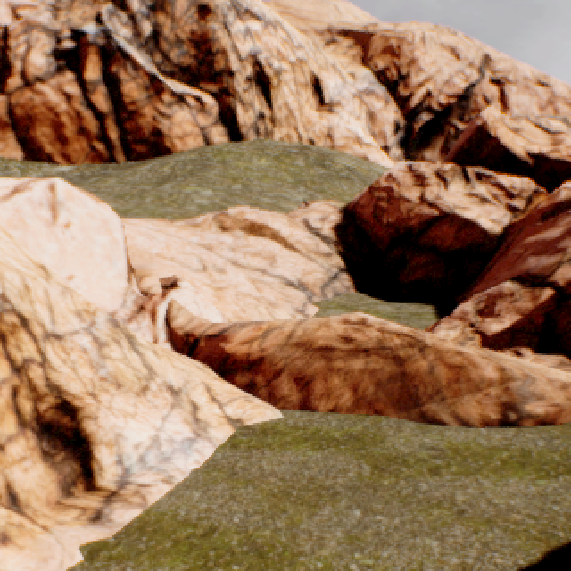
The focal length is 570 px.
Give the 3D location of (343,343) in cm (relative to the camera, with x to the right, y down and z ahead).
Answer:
(103, 108, 1027)

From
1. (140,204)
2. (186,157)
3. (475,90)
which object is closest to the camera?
(140,204)

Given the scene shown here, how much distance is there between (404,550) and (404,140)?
6152cm

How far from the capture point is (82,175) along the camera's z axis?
1541 inches

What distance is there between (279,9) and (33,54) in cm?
3554

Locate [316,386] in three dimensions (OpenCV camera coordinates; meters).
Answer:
(0.54, 1.79, 9.87)

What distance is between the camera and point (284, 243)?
2049 centimetres

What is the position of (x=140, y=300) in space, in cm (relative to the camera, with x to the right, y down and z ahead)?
(-323, 38, 1265)

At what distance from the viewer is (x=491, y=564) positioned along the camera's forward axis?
5.19 metres

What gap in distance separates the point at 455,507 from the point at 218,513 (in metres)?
2.76

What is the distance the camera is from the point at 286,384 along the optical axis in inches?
398

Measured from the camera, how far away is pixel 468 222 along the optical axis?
61.7ft

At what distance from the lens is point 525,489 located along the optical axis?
21.3ft

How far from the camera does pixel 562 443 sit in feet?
25.0

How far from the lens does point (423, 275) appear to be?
19.5 metres

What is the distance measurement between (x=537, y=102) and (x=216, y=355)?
66.4 m

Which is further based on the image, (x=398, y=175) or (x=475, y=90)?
(x=475, y=90)

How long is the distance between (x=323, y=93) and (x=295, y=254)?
41.5m

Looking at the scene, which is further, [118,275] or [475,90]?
[475,90]

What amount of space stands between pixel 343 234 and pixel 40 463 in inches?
645

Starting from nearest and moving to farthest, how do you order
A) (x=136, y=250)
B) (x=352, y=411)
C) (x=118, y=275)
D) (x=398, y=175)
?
(x=352, y=411)
(x=118, y=275)
(x=136, y=250)
(x=398, y=175)

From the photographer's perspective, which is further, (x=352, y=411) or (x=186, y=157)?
(x=186, y=157)

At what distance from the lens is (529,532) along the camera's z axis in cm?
565
